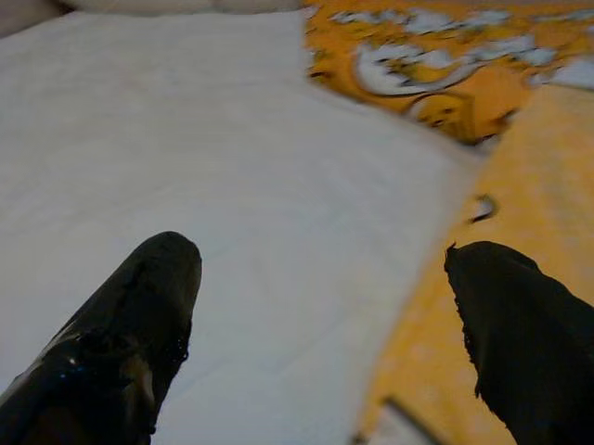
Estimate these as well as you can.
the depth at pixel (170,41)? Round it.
0.86 m.
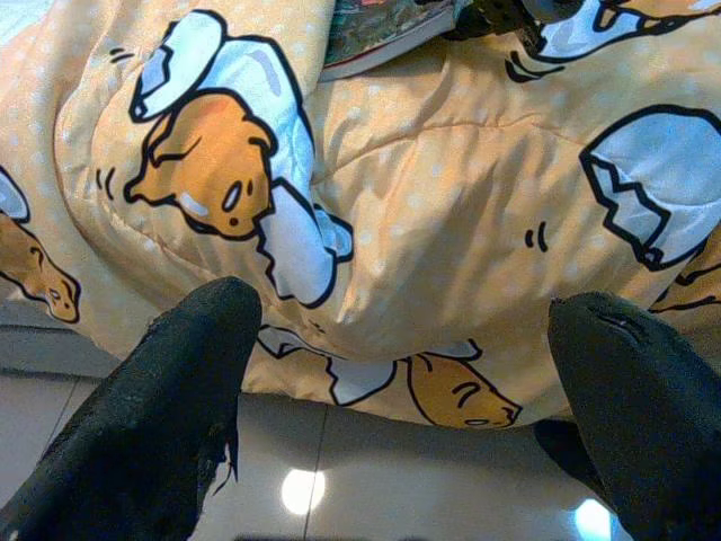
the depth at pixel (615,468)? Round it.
0.08 m.
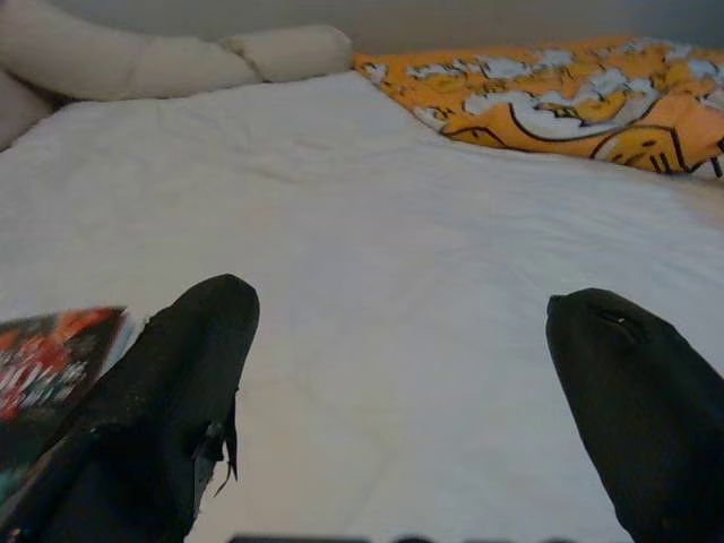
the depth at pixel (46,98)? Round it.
1.01 m.
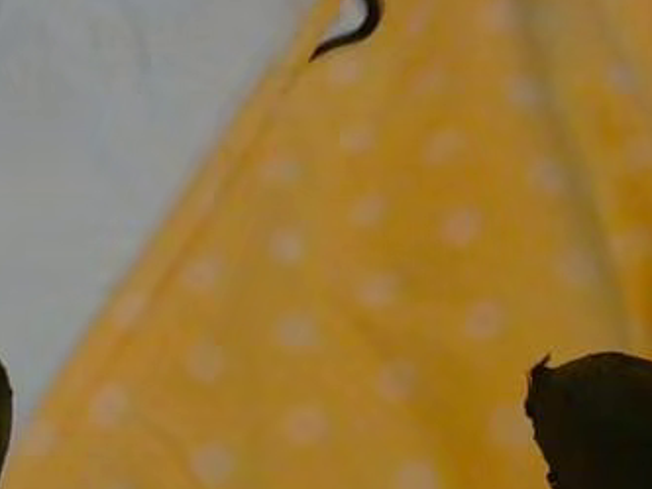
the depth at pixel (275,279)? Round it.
0.22 m.
